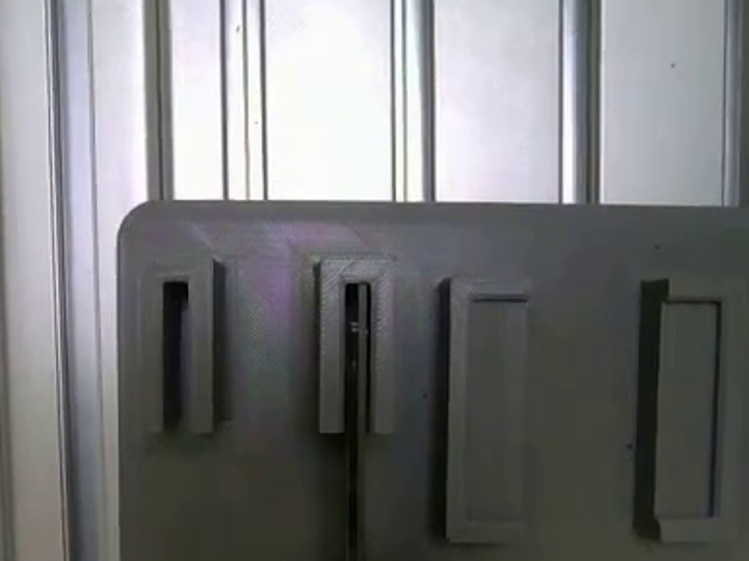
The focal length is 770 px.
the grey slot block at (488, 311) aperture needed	0.02 m.
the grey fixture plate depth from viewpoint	0.17 m.
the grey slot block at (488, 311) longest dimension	0.06 m.
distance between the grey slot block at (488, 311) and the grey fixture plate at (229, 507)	0.07 m.
